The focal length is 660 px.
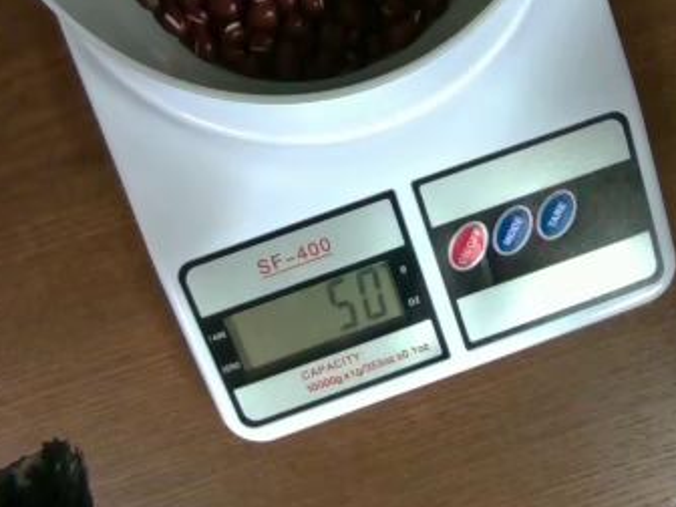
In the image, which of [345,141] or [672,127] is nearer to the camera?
[345,141]

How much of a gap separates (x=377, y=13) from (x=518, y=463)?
154 mm

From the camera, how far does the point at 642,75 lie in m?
0.211

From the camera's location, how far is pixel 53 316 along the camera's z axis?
22.4 cm

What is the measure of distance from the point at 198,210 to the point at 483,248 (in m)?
0.086

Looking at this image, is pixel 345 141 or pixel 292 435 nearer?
pixel 345 141

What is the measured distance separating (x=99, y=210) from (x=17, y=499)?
0.146 meters

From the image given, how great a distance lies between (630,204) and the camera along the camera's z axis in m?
0.195

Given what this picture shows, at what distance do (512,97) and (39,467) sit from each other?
15.4 centimetres

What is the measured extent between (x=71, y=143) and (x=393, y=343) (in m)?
0.122

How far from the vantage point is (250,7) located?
0.543 feet

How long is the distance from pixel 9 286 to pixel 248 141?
9.8 centimetres

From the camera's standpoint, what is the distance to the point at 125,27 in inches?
6.04

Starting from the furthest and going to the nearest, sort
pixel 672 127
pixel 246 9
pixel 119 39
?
1. pixel 672 127
2. pixel 246 9
3. pixel 119 39

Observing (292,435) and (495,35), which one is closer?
(495,35)

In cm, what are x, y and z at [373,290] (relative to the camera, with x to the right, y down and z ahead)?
(1.1, 1.1, 20.0)

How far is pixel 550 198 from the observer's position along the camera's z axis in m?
0.195

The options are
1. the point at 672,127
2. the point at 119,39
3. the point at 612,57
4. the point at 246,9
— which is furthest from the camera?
the point at 672,127

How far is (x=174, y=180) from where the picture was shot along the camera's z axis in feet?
0.636

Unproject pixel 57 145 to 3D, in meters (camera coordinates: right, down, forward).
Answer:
(-0.090, -0.035, 0.221)

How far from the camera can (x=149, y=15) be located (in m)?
0.169

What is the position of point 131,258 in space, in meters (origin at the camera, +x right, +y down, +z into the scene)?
(-0.067, 0.002, 0.222)

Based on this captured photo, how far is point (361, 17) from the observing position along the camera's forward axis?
0.544ft
